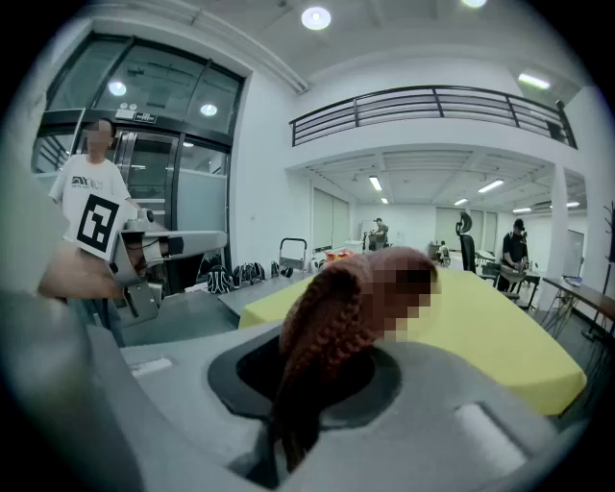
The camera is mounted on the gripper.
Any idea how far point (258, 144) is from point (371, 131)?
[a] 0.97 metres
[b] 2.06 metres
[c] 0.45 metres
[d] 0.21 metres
b

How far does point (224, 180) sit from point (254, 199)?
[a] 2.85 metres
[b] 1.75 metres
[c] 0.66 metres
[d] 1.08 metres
c

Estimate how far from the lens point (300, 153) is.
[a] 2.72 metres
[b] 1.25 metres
a

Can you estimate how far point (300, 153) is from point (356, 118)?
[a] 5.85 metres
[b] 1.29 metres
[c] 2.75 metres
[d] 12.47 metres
b

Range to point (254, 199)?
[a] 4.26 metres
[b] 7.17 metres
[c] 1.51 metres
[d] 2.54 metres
d

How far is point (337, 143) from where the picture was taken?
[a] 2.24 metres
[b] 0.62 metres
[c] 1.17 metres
a

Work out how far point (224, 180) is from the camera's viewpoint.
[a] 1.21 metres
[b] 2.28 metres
b

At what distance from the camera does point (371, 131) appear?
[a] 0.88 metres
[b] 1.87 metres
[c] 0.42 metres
b

